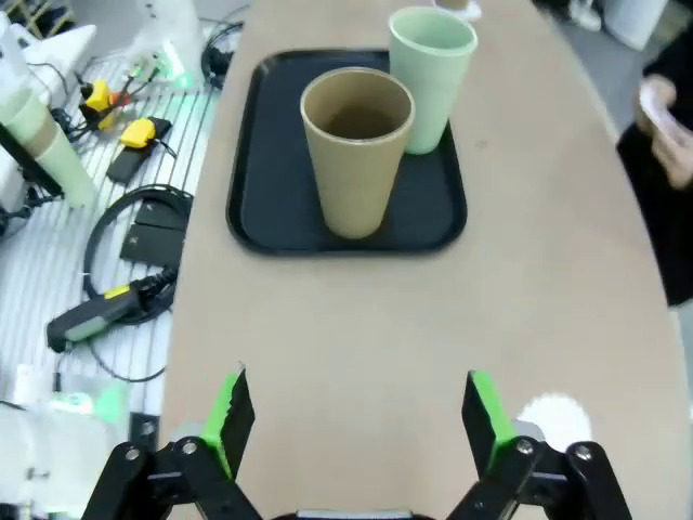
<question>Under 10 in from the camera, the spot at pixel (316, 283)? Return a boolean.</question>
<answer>false</answer>
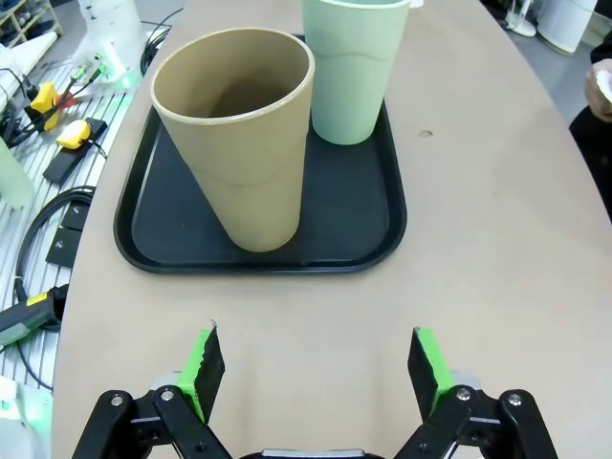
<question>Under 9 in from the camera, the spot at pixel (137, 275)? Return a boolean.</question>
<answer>false</answer>
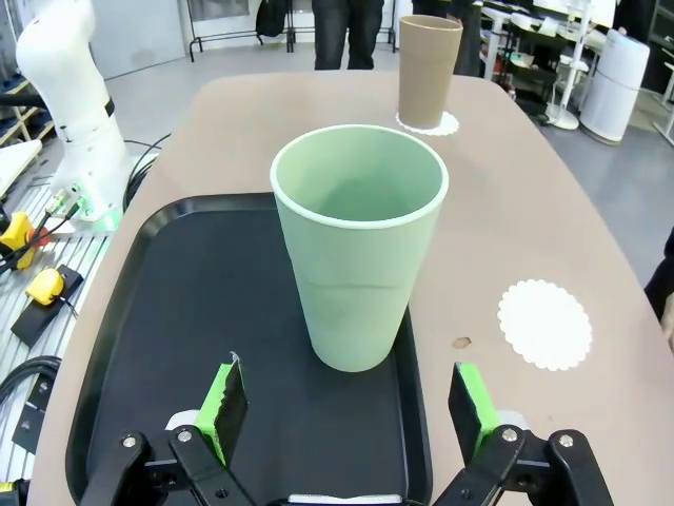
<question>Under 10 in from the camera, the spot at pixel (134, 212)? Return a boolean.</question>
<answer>false</answer>
